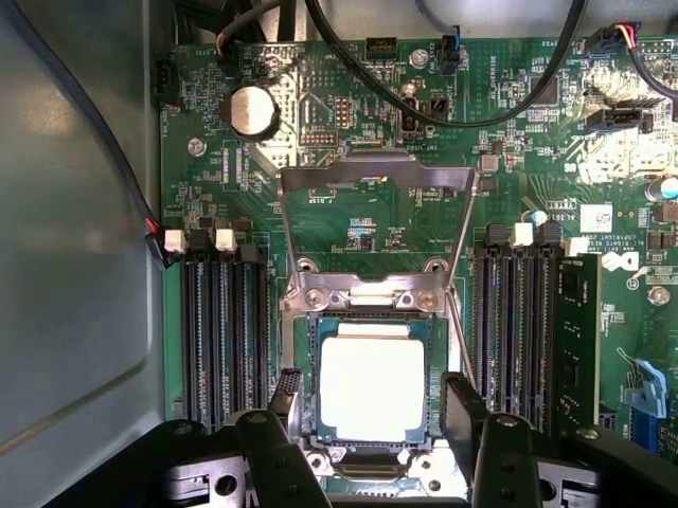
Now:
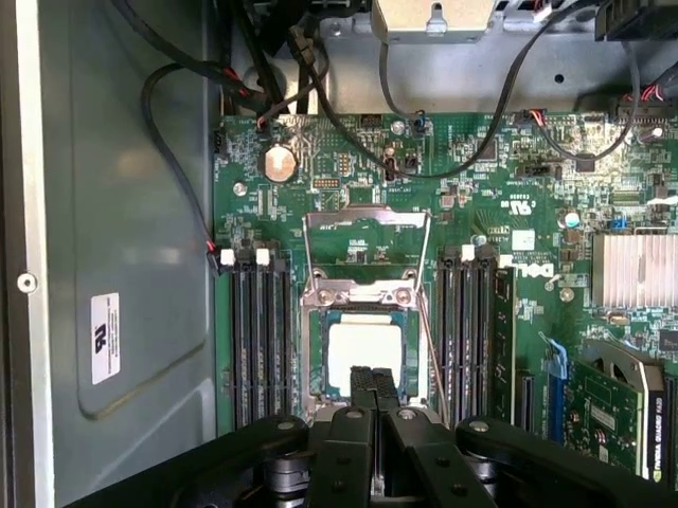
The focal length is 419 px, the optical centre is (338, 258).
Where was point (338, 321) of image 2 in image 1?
[334, 333]
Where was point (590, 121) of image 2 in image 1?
out of view
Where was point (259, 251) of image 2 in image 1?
[219, 232]
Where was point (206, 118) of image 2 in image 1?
[146, 45]
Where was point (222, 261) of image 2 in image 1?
[168, 247]
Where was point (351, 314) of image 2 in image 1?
[352, 324]
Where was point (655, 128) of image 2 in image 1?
out of view
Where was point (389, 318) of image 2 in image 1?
[406, 328]
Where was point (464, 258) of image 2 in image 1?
[517, 243]
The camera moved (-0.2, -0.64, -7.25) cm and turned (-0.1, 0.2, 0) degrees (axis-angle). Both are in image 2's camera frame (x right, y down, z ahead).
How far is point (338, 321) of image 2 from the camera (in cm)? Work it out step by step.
In image 1: (334, 333)
Lens distortion: small
Corrected for the turn = (334, 333) rotated by (0.1, -0.2, 0) degrees = (333, 332)
Disparity in y = 332 − 321 = 11 px
Pixels from centre = 332 − 258 = 74 px
Depth = (focal length × move down − pixels from centre × move ahead) ÷ disparity = (419 × (-0.64) − 74 × (-7.25)) ÷ 11 = (-268.16 − (-536.5)) ÷ 11 = 268.34 ÷ 11 = 24.4 cm
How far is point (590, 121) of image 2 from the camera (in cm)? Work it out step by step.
In image 1: out of view, so can't triangulate
Depth ≈ 24.0 cm
